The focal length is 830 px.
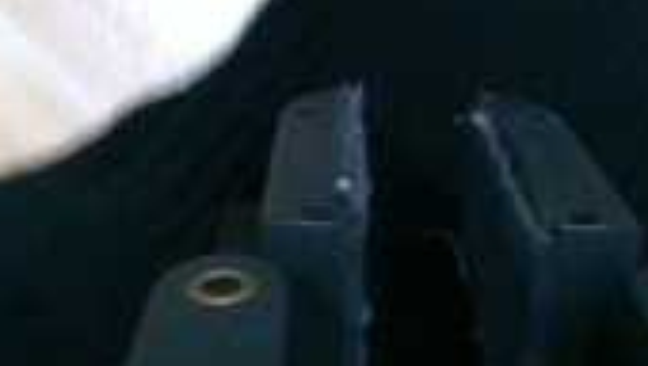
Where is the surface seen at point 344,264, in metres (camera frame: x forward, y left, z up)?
(0.073, -0.002, -0.007)

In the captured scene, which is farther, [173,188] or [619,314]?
[173,188]

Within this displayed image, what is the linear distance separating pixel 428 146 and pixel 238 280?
43mm

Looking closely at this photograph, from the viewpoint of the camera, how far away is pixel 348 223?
7.4 centimetres

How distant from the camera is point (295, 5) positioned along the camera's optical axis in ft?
0.402

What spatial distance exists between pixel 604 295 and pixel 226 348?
0.033 metres

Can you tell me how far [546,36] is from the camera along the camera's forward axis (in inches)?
4.64

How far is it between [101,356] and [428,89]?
0.174ft

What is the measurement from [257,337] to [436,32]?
0.066m

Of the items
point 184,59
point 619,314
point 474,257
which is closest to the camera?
point 619,314

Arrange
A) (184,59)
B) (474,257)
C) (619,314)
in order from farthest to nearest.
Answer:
(184,59) > (474,257) > (619,314)

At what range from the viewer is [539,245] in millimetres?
73

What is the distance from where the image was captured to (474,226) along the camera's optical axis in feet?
0.307

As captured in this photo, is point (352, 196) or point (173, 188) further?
point (173, 188)

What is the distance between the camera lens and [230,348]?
0.063 m

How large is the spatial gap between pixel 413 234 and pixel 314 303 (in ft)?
0.093

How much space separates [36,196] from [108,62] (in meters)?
0.034

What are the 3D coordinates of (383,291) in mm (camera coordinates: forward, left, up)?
(96, -7, -12)

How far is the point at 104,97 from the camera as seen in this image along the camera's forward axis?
0.125 metres

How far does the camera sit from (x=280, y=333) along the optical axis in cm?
6.5

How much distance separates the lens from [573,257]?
0.072 m

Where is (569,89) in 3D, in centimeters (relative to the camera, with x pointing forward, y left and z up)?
(11.3, -3.4, 1.3)
